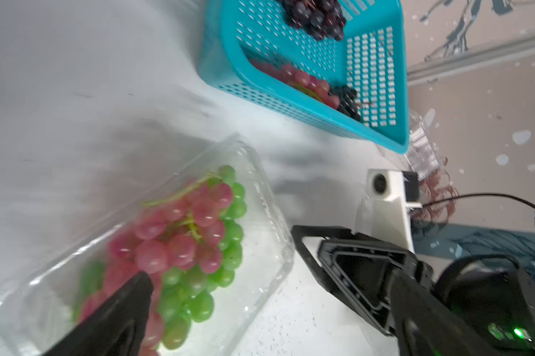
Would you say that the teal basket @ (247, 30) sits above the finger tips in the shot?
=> Yes.
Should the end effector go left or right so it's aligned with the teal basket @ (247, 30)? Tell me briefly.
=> Confirmed: left.
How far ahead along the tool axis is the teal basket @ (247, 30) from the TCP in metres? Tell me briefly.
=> Close to 0.270 meters.
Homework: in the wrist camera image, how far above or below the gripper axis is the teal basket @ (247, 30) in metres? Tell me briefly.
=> Offset is 0.070 meters up.
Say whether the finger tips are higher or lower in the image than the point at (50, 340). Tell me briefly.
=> In the image, the finger tips appear higher than the point at (50, 340).
